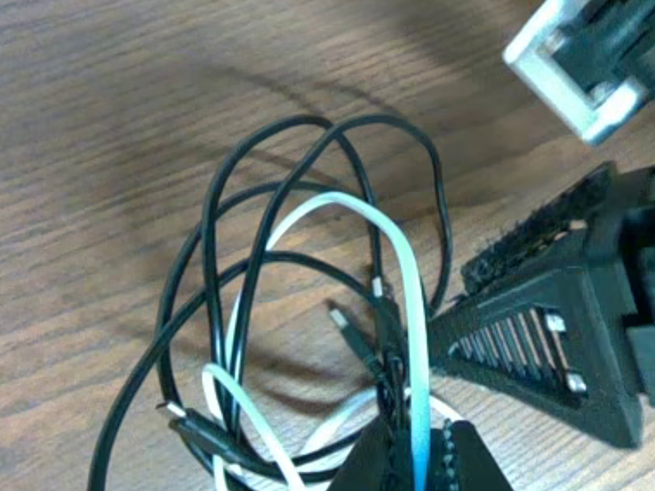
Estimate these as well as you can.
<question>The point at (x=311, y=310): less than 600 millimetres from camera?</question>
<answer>Yes.</answer>
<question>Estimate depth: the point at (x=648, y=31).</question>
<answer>137 millimetres.</answer>
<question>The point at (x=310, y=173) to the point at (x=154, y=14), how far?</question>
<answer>117 millimetres.</answer>
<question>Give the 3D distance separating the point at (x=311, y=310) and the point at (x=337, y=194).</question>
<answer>62 millimetres.</answer>
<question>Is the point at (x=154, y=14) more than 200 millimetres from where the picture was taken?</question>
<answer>Yes.</answer>
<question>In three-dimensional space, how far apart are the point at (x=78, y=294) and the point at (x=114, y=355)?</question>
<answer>33 millimetres.</answer>
